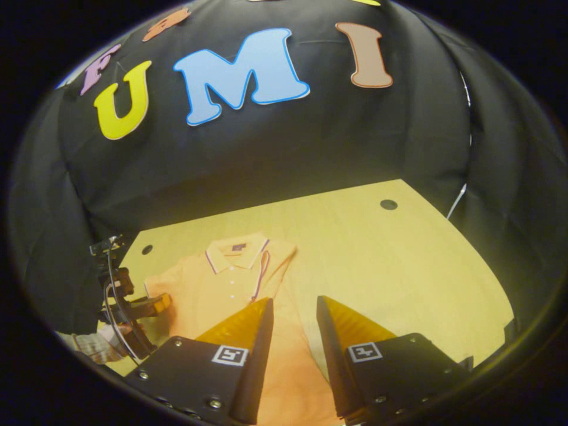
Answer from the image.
Input: Check which of the shirt seen at (220, 284) and pixel (173, 241) is farther from the camera.
Options: pixel (173, 241) | the shirt seen at (220, 284)
Output: pixel (173, 241)
Input: Tell me the distance from the camera to pixel (161, 147).
Options: 251 mm | 516 mm
Output: 516 mm
Input: Find the real distance, not the image one, between the shirt seen at (220, 284) and pixel (161, 147).
Options: 81 mm | 285 mm | 535 mm | 152 mm
Output: 535 mm
Input: What depth would a depth sensor at the camera report for pixel (203, 91)?
Options: 758 mm | 119 mm | 409 mm | 220 mm
Output: 409 mm
Input: closer one? pixel (277, 170) / pixel (393, 311)
Options: pixel (393, 311) | pixel (277, 170)
Output: pixel (393, 311)
Input: Given pixel (178, 272) and pixel (246, 234), return the one closer to the camera.
Options: pixel (246, 234) | pixel (178, 272)
Output: pixel (178, 272)
